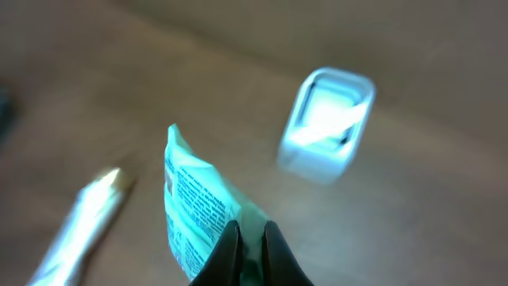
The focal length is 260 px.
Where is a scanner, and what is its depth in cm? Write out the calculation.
Location: (327, 123)
Endpoints: (306, 178), (345, 72)
Size in the image = sqrt((345 - 306)^2 + (178 - 72)^2) = 113 px
Physical size: about 16.3 cm
Distance = focal length * physical size / size in the image = 260 * 16.3 / 113 = 37.5 cm
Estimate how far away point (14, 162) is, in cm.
42.2
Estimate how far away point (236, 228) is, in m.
0.086
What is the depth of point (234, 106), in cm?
45.1
